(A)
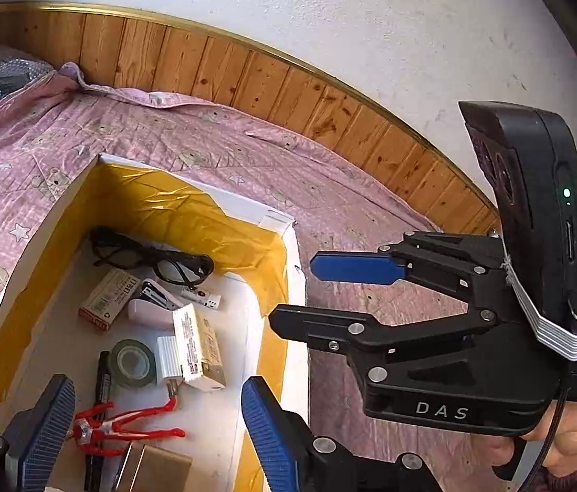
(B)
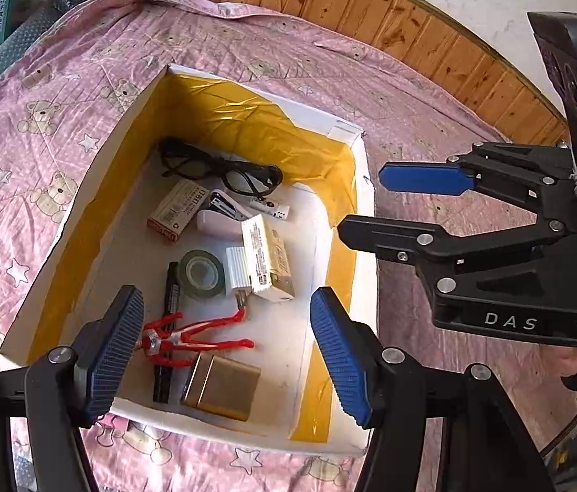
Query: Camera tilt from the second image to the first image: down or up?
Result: Up
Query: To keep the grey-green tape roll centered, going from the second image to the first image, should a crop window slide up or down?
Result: Down
